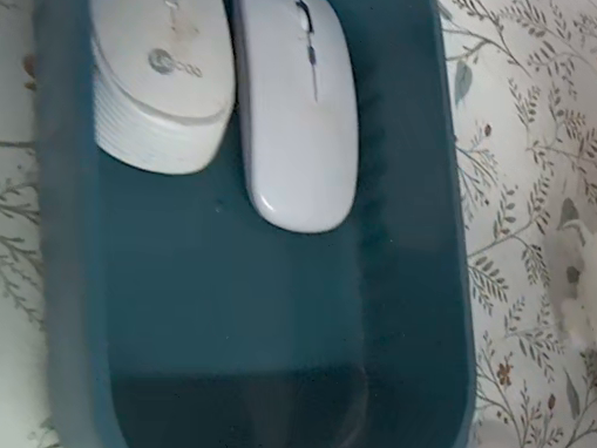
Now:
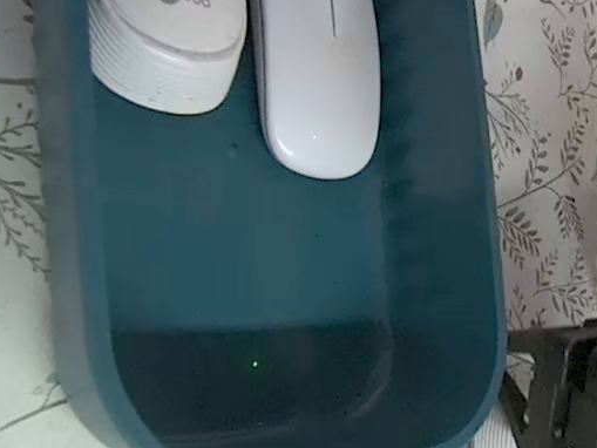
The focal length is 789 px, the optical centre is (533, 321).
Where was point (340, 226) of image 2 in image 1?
[319, 277]
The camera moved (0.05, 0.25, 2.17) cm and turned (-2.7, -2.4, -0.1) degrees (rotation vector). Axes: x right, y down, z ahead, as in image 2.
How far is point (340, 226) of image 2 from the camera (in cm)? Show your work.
In image 1: (319, 277)
Lens distortion: small, but non-square pixels can throw off triangulation
Depth: about 34.2 cm
